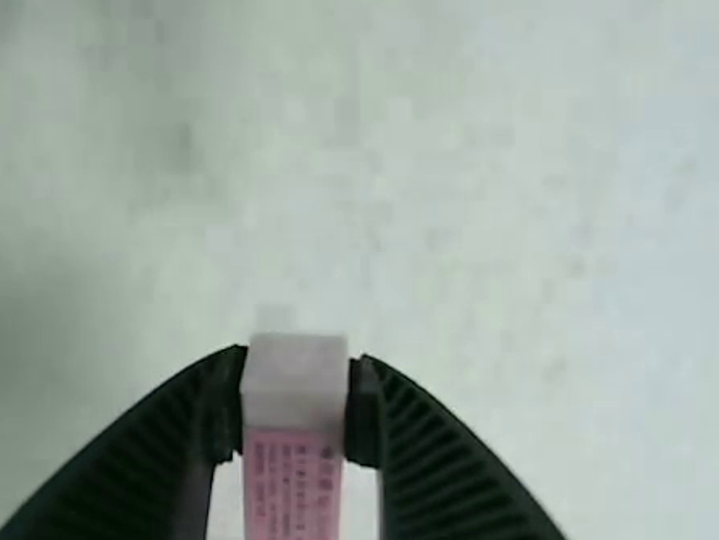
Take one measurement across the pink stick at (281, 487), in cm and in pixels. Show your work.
Physical span ≈ 1.8 cm
Opposite edges: (242, 485), (342, 491)
Apparent span = √((342 - 242)² + (491 - 485)²) = 100 px
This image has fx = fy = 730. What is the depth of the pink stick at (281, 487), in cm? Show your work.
Distance = focal length × physical span / apparent span = 730 × 1.8 / 100 = 13.1 cm
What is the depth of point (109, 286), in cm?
21.8
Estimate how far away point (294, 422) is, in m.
0.13
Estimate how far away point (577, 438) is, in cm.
23.6
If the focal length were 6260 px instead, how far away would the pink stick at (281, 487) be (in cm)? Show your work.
Distance = focal length × physical span / apparent span = 6260 × 1.8 / 100 = 112.7 cm
